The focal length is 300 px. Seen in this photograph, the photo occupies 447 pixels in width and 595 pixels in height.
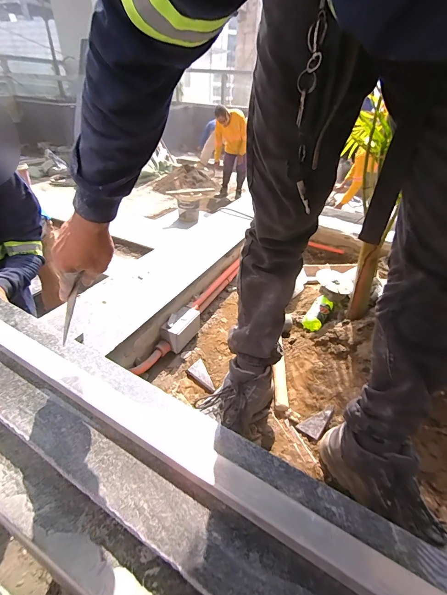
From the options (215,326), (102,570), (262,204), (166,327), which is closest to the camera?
(102,570)

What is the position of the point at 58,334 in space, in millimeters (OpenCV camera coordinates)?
(-341, 77, 623)

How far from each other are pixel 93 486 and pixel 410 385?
453 mm

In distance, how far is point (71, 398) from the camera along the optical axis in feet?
1.620

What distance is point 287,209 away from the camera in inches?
18.16

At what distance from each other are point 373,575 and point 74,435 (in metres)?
0.406

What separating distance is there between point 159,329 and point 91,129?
0.562m

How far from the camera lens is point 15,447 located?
0.467 metres

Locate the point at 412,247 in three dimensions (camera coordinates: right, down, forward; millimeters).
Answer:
(248, -66, 394)

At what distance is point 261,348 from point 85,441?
0.341 meters

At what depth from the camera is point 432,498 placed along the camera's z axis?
590 mm

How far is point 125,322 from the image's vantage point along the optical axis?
0.737 m

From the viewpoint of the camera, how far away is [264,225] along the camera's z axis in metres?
0.486

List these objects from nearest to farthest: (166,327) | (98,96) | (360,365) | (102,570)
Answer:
(98,96) < (102,570) < (360,365) < (166,327)

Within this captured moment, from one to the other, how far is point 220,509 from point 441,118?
0.533 metres

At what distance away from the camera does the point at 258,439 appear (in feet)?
2.151

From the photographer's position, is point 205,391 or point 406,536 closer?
point 406,536

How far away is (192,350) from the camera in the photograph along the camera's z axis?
856 mm

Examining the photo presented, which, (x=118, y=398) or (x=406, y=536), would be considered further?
(x=118, y=398)

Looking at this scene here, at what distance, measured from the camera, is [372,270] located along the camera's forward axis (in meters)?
0.765

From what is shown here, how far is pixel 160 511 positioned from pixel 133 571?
0.066m

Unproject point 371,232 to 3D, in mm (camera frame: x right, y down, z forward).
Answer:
(210, -93, 427)

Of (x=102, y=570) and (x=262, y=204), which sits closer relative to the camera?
(x=102, y=570)
